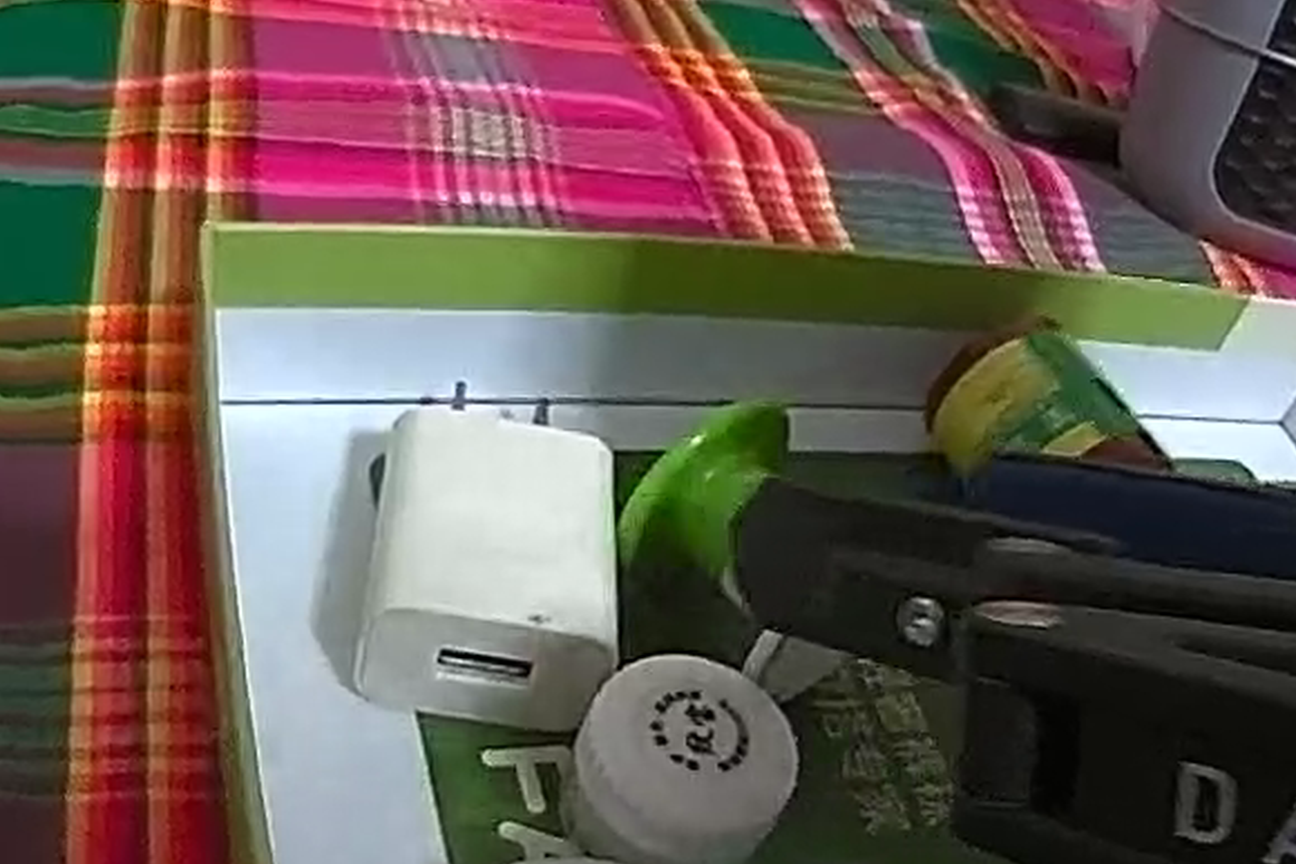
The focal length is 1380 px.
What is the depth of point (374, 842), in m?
0.17
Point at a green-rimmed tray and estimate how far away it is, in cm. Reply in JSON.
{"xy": [713, 266], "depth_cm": 21.5}
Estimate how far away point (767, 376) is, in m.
0.24
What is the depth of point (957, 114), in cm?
35.8
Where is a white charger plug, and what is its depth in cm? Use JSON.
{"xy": [483, 563], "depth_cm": 17.5}
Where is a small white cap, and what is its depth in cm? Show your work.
Pixel: (682, 757)
Edges: (581, 728), (784, 809)
Span in the image = √((784 - 581)² + (809 - 728)²) = 219 px
Real span ≈ 2.6 cm
Distance from the camera = focal length × real span / span in the image = 1380 × 2.6 / 219 = 16.4 cm
